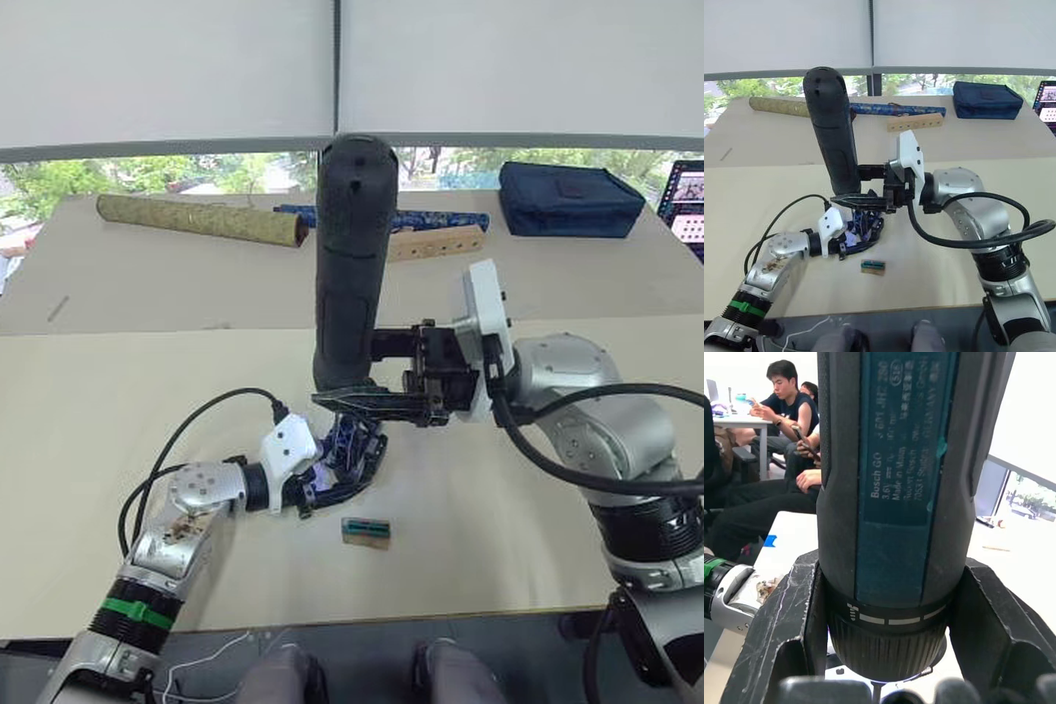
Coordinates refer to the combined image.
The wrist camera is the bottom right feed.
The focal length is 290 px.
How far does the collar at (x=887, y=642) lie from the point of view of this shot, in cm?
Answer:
7
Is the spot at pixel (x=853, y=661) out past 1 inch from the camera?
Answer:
yes
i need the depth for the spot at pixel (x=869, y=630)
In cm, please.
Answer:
7
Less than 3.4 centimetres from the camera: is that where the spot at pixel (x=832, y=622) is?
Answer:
no
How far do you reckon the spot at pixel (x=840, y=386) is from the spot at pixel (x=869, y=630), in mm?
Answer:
56
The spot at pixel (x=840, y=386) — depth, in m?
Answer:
0.05
